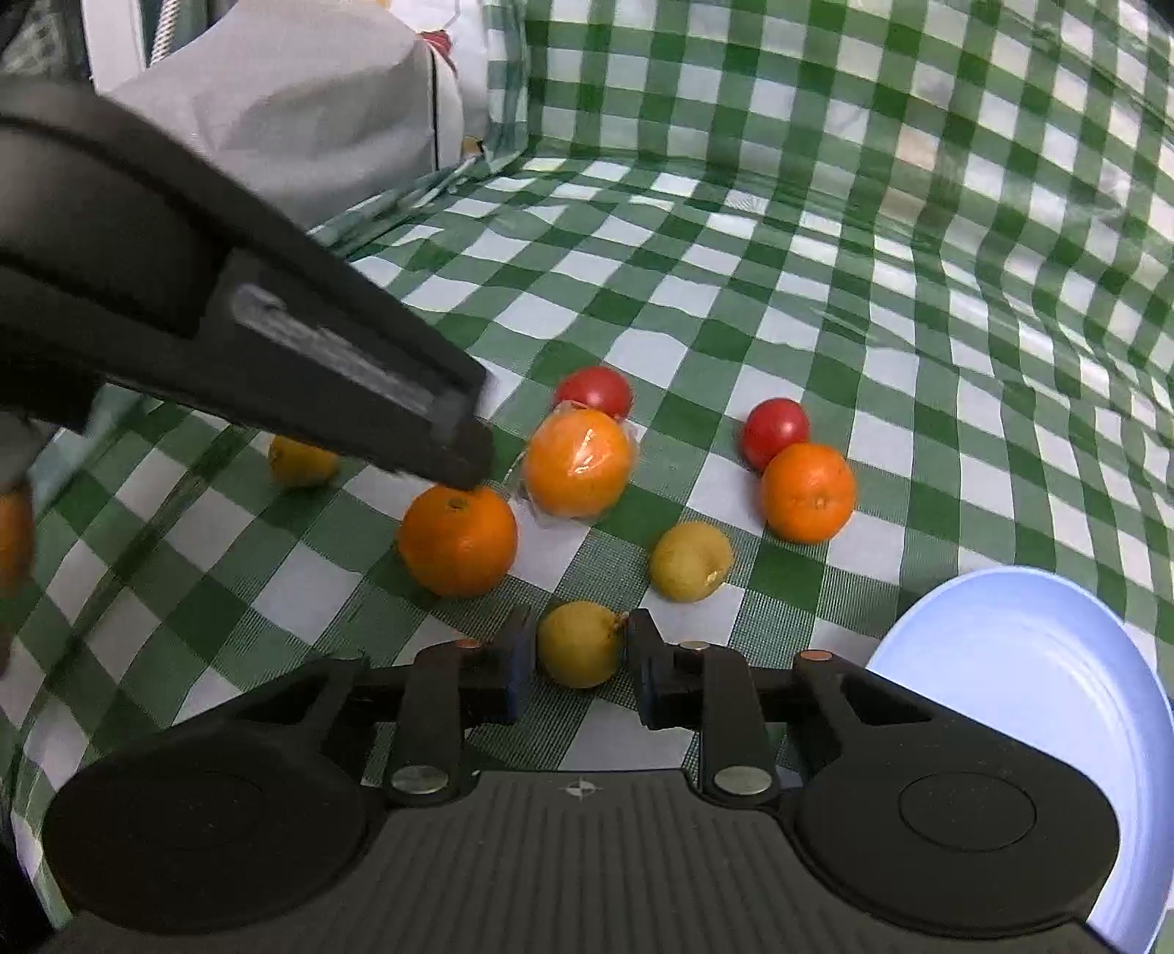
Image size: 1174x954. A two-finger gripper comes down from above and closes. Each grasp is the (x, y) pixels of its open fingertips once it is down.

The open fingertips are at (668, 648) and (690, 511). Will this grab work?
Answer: Yes

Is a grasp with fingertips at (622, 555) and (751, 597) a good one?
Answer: Yes

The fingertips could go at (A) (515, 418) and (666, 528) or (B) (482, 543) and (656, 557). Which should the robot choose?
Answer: A

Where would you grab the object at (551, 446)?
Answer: [[497, 471], [656, 488]]

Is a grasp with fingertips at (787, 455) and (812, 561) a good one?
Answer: No

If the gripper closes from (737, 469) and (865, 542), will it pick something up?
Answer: Yes

